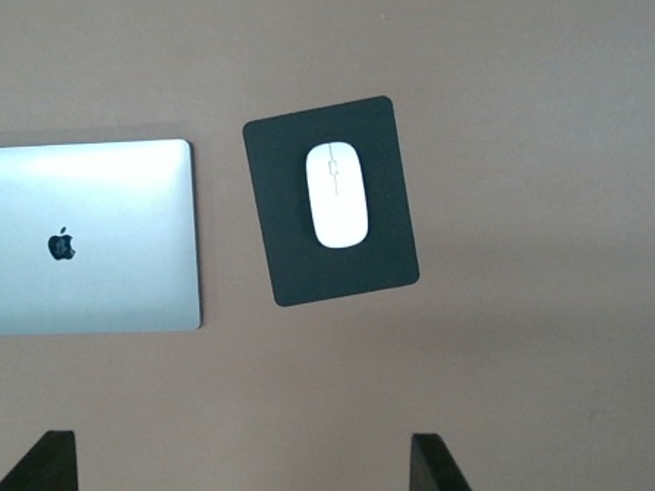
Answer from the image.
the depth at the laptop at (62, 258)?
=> Around 63.2 cm.
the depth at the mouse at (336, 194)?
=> Around 59.8 cm.
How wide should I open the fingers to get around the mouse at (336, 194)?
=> Around 5.7 cm across.
